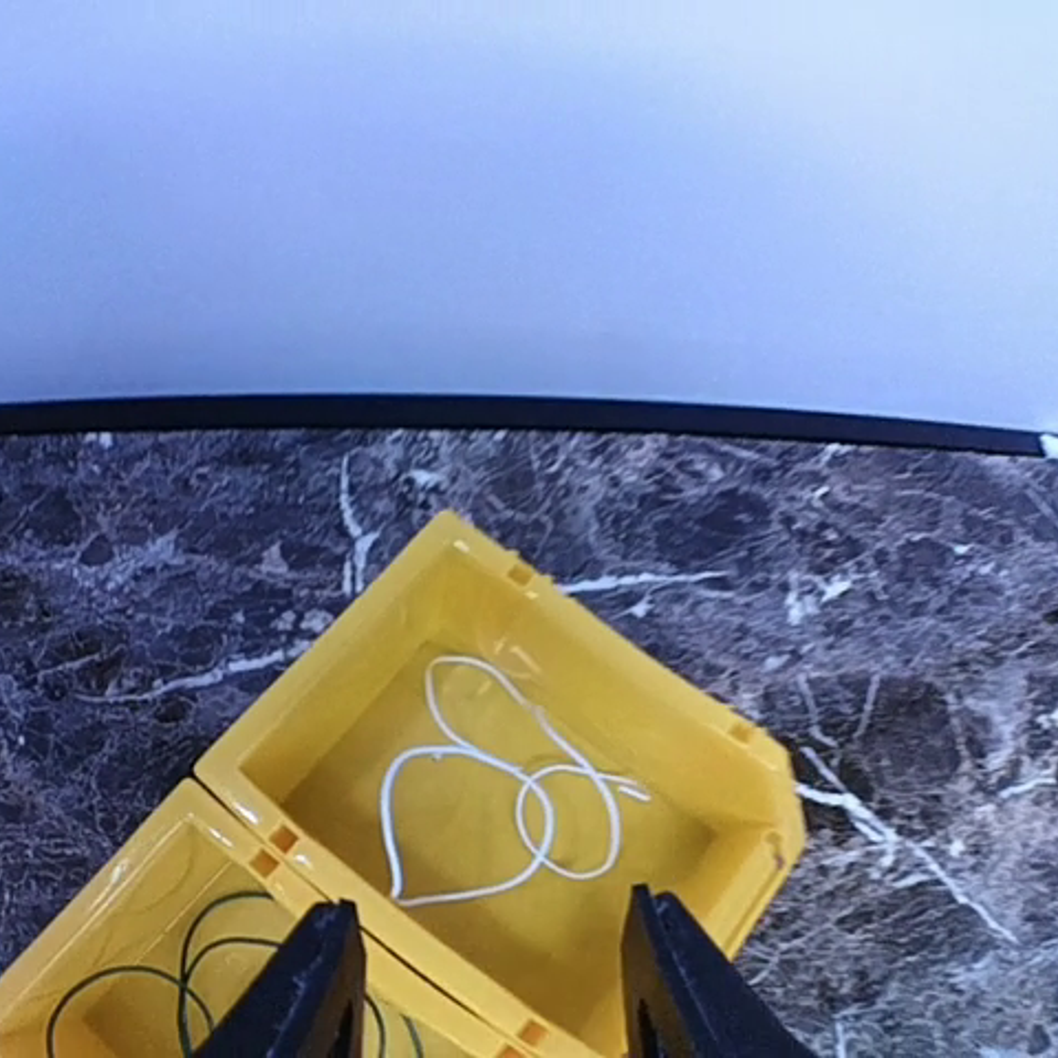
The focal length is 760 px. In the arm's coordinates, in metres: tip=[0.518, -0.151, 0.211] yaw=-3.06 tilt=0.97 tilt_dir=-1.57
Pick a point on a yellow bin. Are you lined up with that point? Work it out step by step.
Yellow bin: at (527, 957)
Where the gripper would land, going straight down: (446, 938)
Offset right in the image: about 0.035 m
Offset up in the image: about -0.007 m
Image right, in the arm's axes = (cos(yaw), sin(yaw)) = (cos(-3.06), sin(-3.06)) = (-0.997, -0.082)
Image up, in the arm's axes = (-sin(yaw), cos(yaw)) = (0.082, -0.997)
Move = offset right * image right + offset up * image up = 0.035 * (-0.997, -0.082) + (-0.007) * (0.082, -0.997) = (-0.035, 0.004) m
Goal = tip + move = (0.518, -0.151) + (-0.035, 0.004) = (0.483, -0.147) m
Distance to move = sqrt((-0.035)^2 + 0.004^2) = 0.035 m
Lined up (within 0.02 m)? 0.035 >= 0.02, so no
